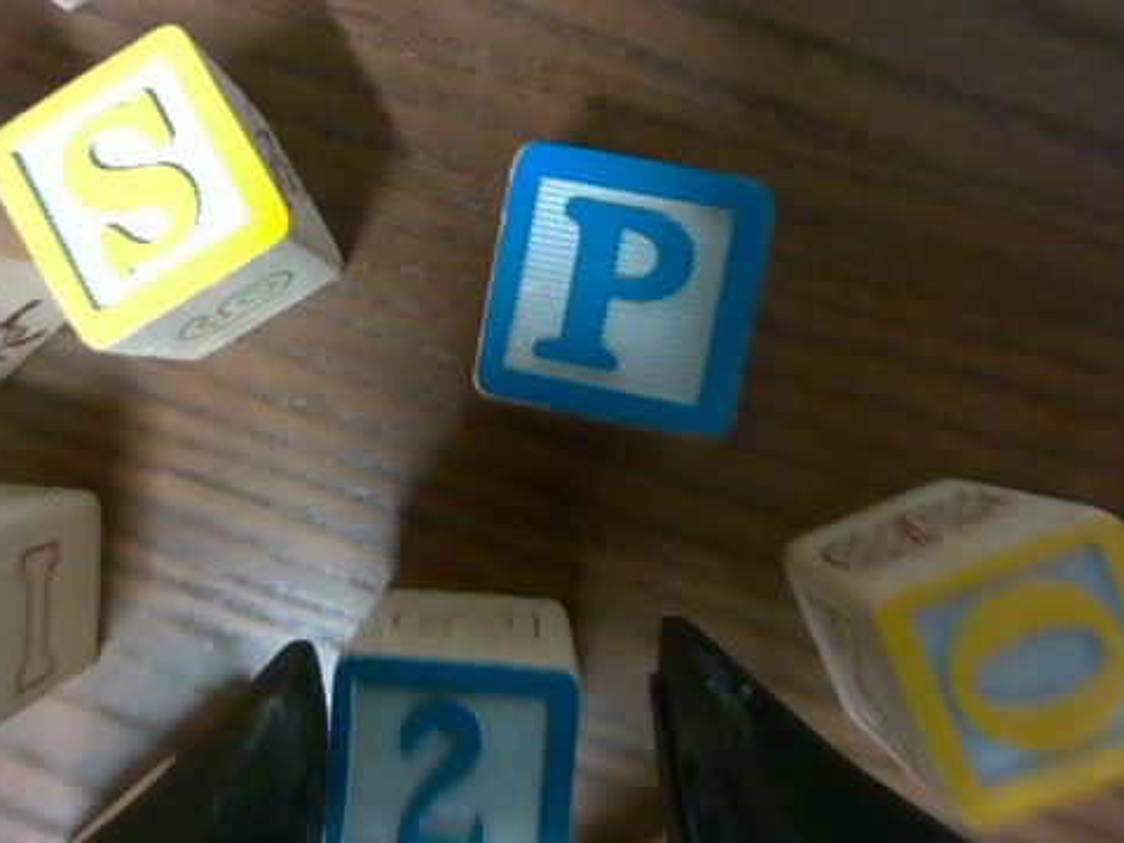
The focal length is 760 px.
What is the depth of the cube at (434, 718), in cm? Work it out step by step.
Actual span ≈ 2.9 cm
Endpoints: (331, 714), (574, 725)
Apparent span = √((574 - 331)² + (725 - 714)²) = 243 px
Distance from the camera = focal length · actual span / apparent span = 760 · 2.9 / 243 = 9.1 cm
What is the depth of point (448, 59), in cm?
11.8
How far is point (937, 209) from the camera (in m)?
0.114
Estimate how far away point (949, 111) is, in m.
0.114
